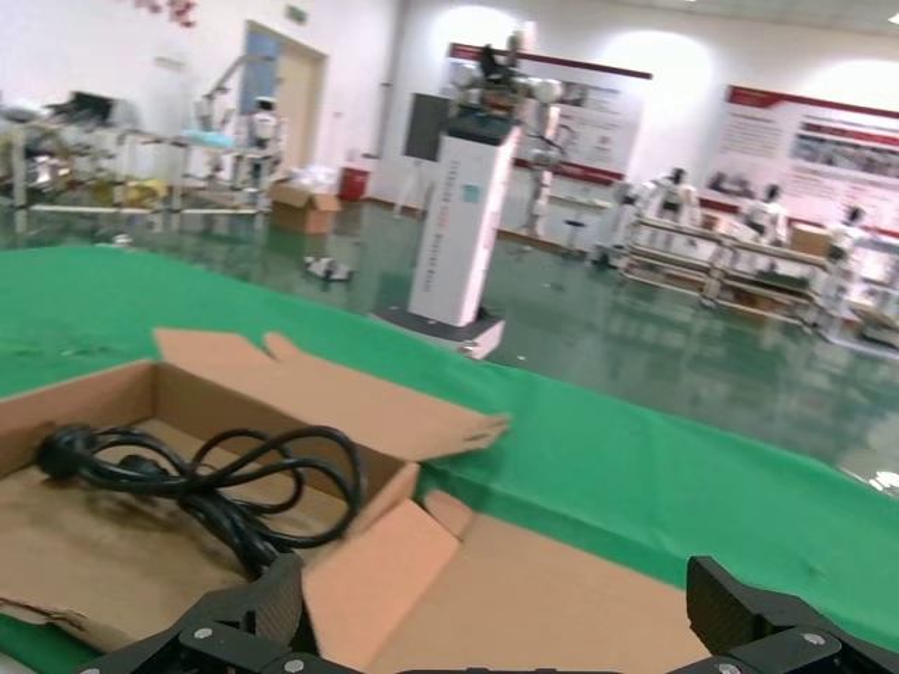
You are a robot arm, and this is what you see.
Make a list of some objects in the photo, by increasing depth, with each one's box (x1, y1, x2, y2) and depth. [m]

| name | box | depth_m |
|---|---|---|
| open cardboard box | [0, 330, 705, 673] | 0.328 |
| black power cable | [37, 425, 365, 577] | 0.349 |
| white robot | [375, 31, 562, 358] | 2.422 |
| white robot | [521, 80, 573, 239] | 2.649 |
| brown cardboard box | [270, 183, 341, 234] | 5.506 |
| white humanoid robot | [820, 206, 871, 315] | 5.548 |
| wall poster board | [701, 87, 899, 233] | 5.666 |
| metal rack | [11, 122, 274, 242] | 5.694 |
| brown cardboard box | [789, 223, 832, 257] | 5.698 |
| white humanoid robot | [235, 97, 287, 190] | 5.701 |
| white robot | [247, 97, 285, 152] | 5.712 |
| metal rack | [621, 218, 827, 327] | 5.868 |
| white humanoid robot | [733, 184, 789, 274] | 5.881 |
| white humanoid robot | [638, 168, 701, 250] | 6.027 |
| brown cardboard box | [701, 212, 722, 232] | 6.102 |
| wall poster board | [441, 44, 652, 184] | 6.276 |
| white humanoid robot | [590, 181, 639, 268] | 6.401 |
| red bin | [339, 167, 369, 202] | 7.156 |

